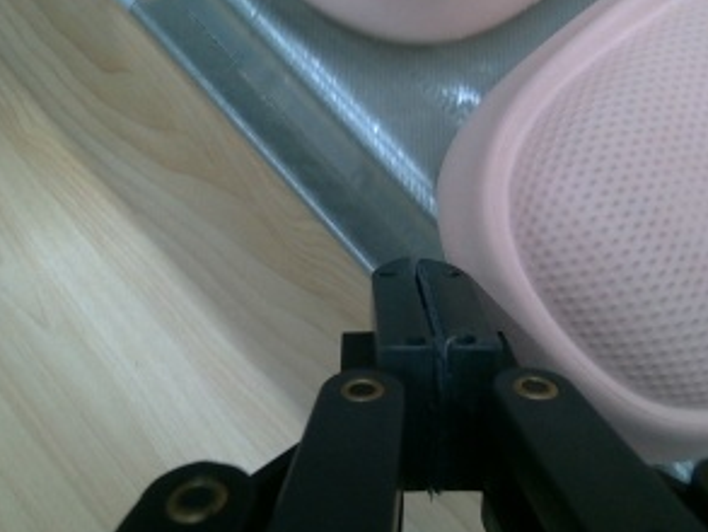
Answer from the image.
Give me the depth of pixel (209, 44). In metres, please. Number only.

0.335

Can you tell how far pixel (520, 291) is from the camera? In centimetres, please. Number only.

9.2

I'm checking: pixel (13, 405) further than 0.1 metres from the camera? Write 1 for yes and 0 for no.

1

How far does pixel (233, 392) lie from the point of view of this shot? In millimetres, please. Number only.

303

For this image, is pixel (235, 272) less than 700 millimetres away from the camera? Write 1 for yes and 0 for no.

1

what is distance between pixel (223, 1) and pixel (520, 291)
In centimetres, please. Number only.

32.5

